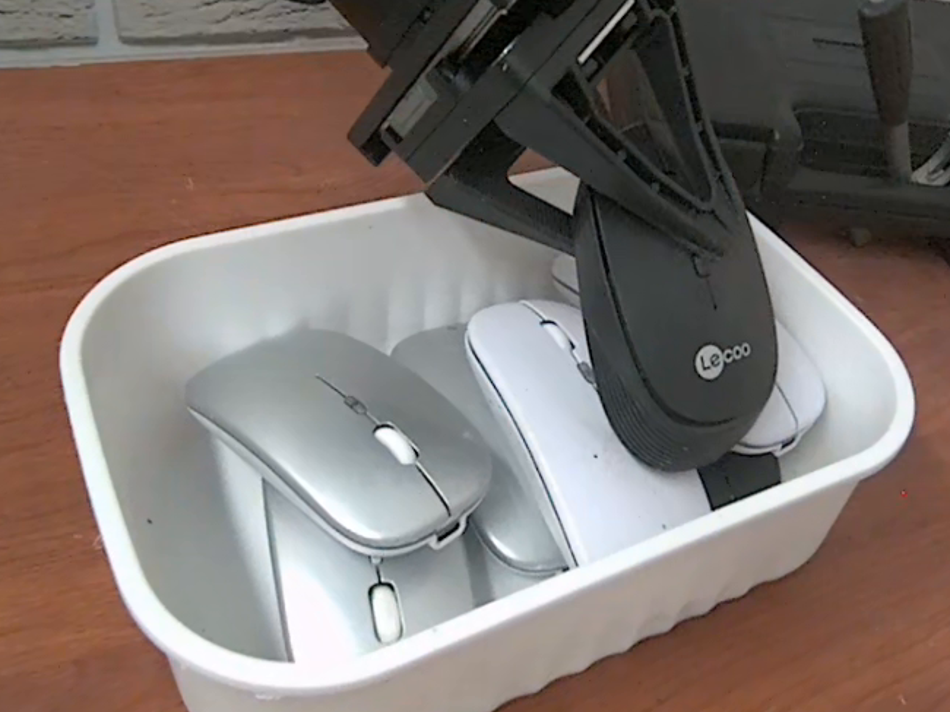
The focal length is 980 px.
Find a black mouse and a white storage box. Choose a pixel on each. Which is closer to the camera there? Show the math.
Black mouse: pixel (673, 307), depth ≈ 29.3 cm
White storage box: pixel (380, 271), depth ≈ 34.9 cm
Comparison: 29.3 < 34.9
Answer: black mouse
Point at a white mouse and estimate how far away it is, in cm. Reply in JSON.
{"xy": [614, 502], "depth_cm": 30.2}
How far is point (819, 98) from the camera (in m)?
0.466
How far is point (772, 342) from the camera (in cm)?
31.6
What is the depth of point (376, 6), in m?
0.253
